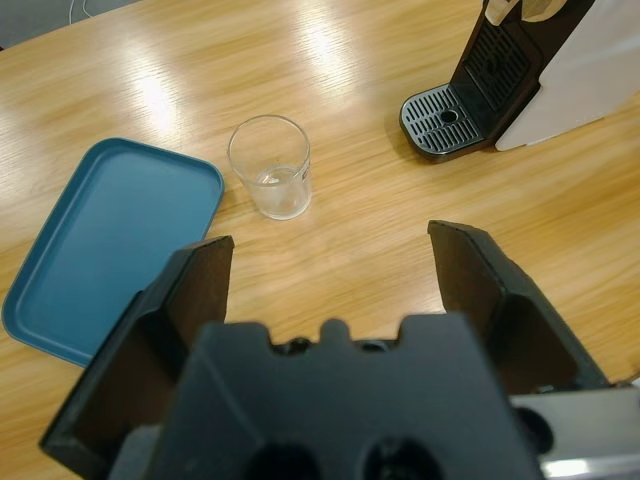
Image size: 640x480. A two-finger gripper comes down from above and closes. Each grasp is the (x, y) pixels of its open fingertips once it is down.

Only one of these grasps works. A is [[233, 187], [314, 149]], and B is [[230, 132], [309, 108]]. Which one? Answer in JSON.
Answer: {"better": "A", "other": "misses"}

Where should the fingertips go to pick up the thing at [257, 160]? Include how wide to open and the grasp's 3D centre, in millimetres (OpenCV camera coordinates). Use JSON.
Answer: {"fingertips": [[226, 171], [316, 147]], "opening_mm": 90, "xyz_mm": [-53, -97, 290]}

